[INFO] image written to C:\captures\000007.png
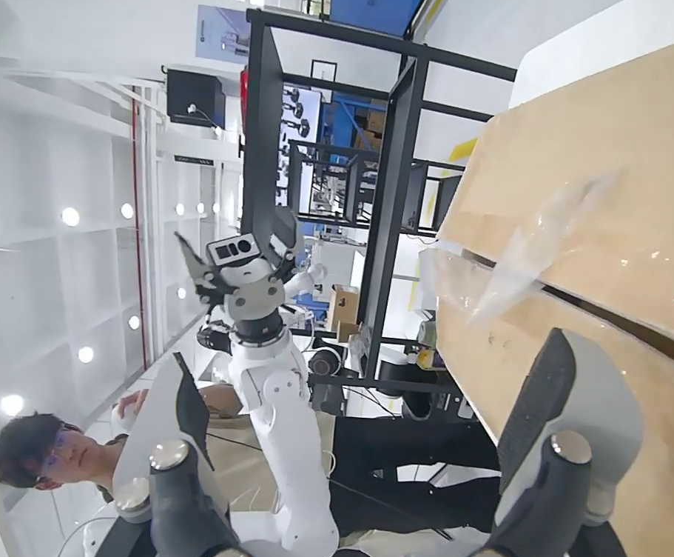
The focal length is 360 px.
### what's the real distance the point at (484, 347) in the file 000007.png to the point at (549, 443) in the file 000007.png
218 mm.

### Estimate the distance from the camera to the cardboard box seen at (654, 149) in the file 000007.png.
139 mm.

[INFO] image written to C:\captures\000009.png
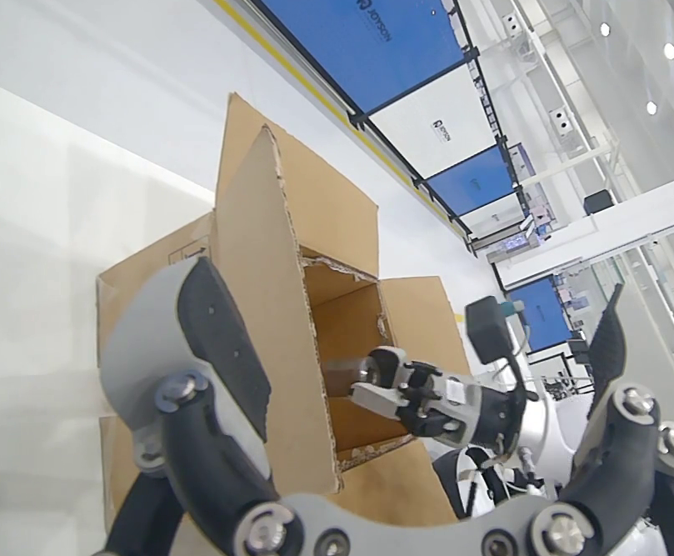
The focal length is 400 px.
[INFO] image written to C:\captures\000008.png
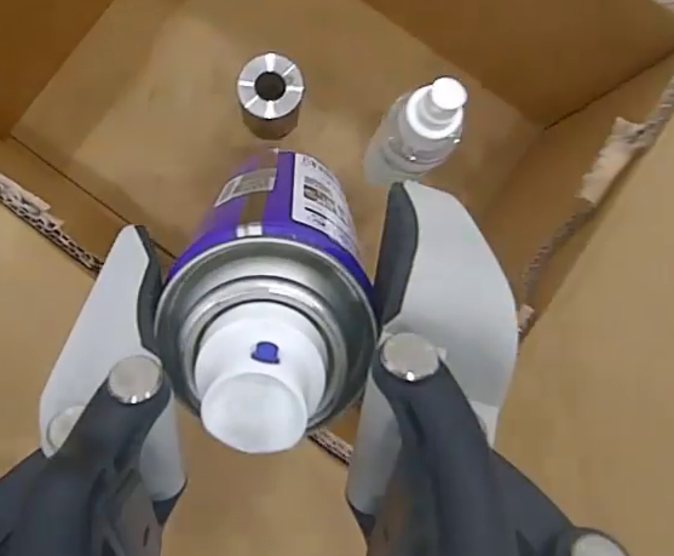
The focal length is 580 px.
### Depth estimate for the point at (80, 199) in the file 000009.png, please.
457 mm.

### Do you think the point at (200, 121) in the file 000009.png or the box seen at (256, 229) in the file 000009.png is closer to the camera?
The box seen at (256, 229) in the file 000009.png.

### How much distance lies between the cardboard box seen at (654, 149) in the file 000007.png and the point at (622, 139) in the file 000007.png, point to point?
23 mm.

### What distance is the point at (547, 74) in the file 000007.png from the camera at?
515 mm.

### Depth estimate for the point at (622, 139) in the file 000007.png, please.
159 mm.

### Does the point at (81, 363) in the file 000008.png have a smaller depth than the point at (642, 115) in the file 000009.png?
Yes.

